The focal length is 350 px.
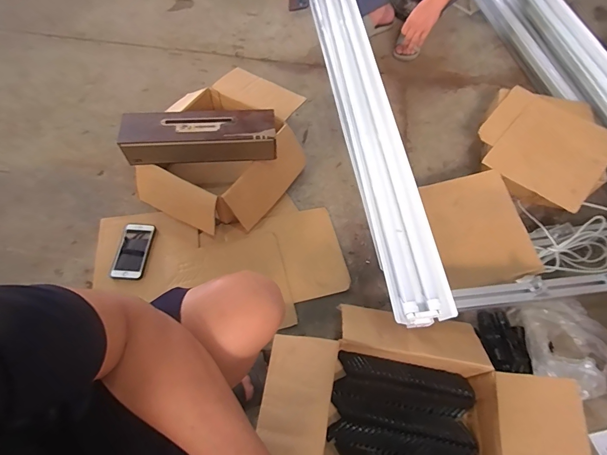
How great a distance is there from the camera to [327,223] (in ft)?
3.212

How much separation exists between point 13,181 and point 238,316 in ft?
3.571

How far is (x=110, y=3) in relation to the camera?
57.40 inches

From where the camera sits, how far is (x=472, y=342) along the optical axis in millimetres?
766

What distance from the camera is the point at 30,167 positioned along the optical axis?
1.113 m

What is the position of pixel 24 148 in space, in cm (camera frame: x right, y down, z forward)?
(-90.7, -25.6, 114.8)

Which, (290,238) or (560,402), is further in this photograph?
(290,238)

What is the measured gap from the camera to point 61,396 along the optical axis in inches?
16.97

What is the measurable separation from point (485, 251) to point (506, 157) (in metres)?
0.286

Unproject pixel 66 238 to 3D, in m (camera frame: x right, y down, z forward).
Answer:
(-0.660, 0.031, 0.987)

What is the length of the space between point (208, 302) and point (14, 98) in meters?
1.381

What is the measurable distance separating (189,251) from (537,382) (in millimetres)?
828

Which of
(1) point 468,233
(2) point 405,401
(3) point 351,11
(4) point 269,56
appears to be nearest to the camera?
(2) point 405,401

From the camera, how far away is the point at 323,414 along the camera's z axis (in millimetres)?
655

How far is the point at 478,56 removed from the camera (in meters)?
1.464

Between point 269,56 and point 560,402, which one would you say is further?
point 269,56

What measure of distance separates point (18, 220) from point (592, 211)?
5.445 ft

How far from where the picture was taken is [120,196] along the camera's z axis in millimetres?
1037

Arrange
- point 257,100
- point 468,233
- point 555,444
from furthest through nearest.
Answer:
point 257,100 > point 468,233 > point 555,444

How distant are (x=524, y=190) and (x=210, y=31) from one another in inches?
49.42

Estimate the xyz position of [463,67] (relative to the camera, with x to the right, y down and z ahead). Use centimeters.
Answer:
(63.4, -63.4, 140.6)

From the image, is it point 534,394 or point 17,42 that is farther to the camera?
point 17,42

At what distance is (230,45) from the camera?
1354 mm
